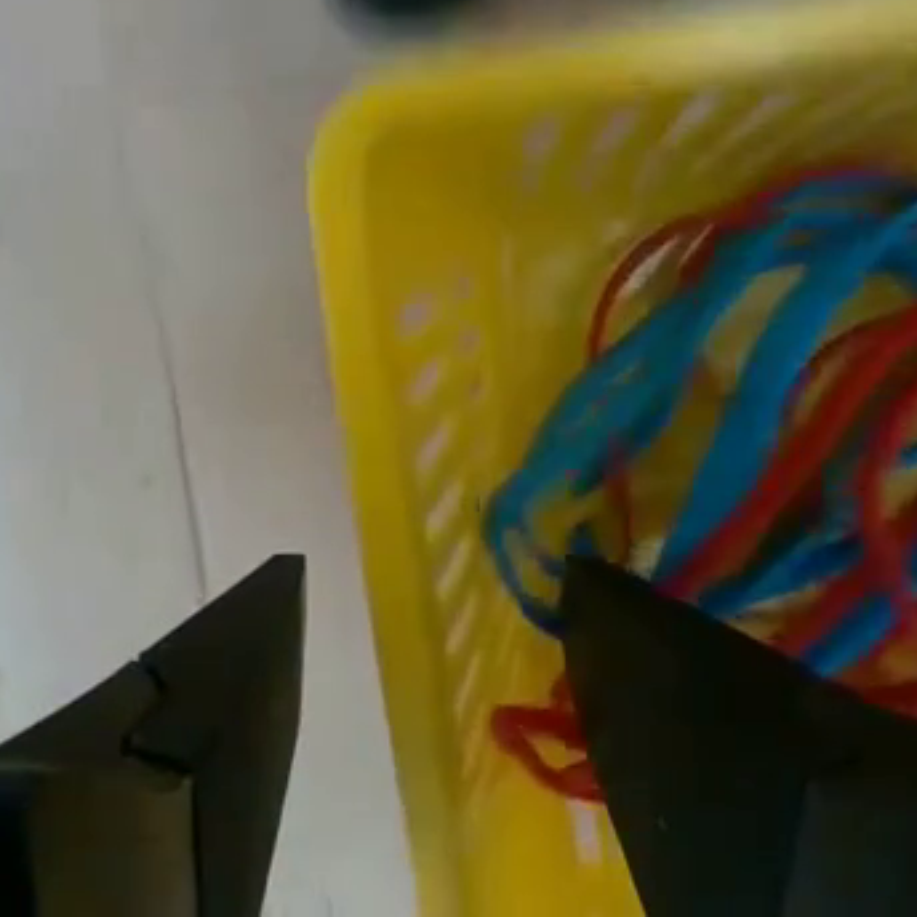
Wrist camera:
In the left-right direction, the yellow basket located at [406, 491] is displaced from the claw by 0.6cm left.
